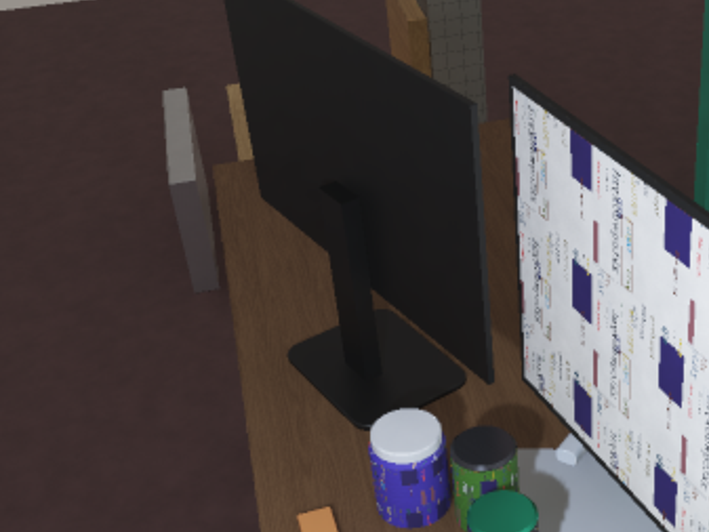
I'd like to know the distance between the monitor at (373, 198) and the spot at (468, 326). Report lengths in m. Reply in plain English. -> Somewhere around 0.20 m.
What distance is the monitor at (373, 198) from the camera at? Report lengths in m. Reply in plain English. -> Looks like 1.41 m.
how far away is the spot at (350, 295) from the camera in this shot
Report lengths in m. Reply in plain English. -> Depth: 1.51 m.
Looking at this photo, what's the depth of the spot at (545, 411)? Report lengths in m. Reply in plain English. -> 1.50 m, roughly.
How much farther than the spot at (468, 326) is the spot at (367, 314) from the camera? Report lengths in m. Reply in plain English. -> 0.21 m, approximately.
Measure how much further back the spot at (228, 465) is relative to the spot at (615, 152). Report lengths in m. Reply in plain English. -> Just about 1.66 m.
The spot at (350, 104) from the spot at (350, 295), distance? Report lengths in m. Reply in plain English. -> I'd say 0.26 m.
